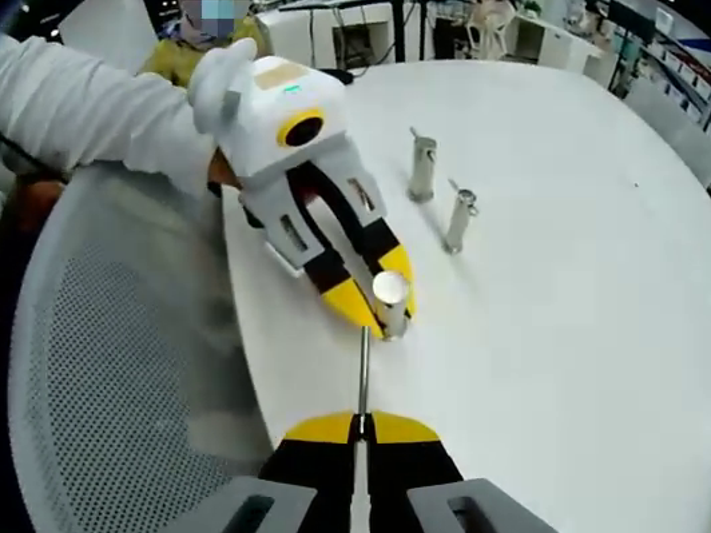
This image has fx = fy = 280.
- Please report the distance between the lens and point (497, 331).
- Approx. 19cm.
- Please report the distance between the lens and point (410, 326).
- Approx. 20cm.
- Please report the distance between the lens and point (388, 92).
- Approx. 40cm.
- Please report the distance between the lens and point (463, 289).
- Approx. 21cm.
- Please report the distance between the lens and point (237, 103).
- Approx. 11cm.
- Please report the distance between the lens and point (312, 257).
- Approx. 17cm.
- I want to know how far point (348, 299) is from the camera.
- Approx. 17cm.
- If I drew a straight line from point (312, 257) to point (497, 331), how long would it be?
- Approx. 14cm.
